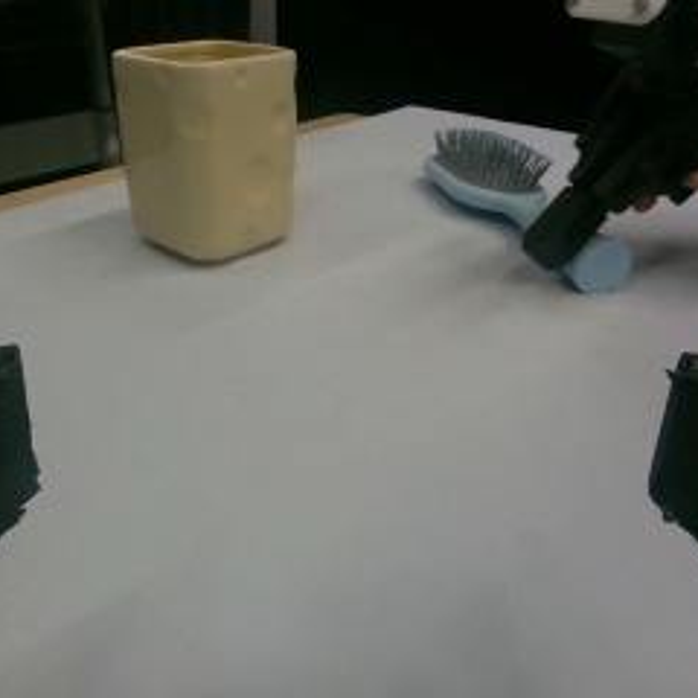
Q1. If the cup at column 202, row 91 were pushed straight toward the brush at column 484, row 167, which way would it move from the camera's view, left or right?
A1. right

Q2. To find the brush at column 484, row 167 in a copy of this photo rotated 180 degrees, should you look on the right or left?
A2. left

Q3. Would the cup at column 202, row 91 be in the half of this photo touching the neighbouring image if the neighbour went on the right?
A3. no

